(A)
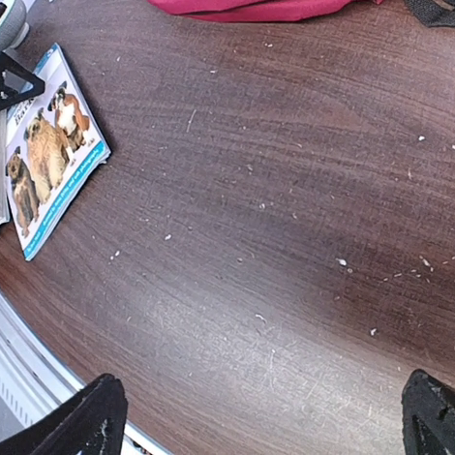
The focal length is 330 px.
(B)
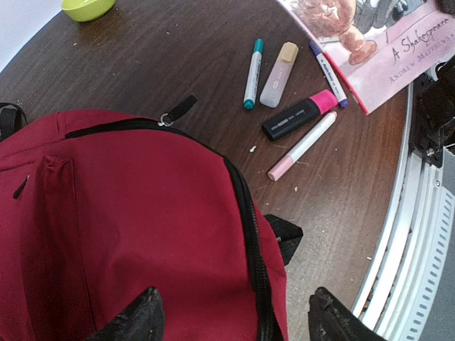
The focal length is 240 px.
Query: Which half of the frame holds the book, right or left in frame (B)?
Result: right
